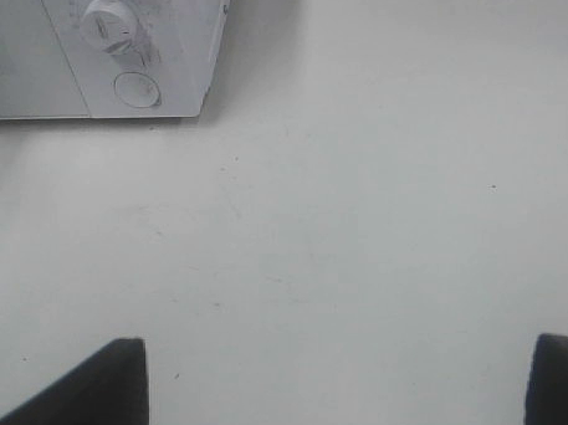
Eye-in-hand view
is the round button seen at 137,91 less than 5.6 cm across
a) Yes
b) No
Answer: a)
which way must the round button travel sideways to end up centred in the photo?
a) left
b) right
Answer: b)
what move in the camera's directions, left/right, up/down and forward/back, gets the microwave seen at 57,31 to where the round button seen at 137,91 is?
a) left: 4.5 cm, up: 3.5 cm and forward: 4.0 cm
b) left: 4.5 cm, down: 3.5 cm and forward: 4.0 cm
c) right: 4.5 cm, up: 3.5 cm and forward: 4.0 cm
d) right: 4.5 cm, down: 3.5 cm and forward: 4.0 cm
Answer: d)
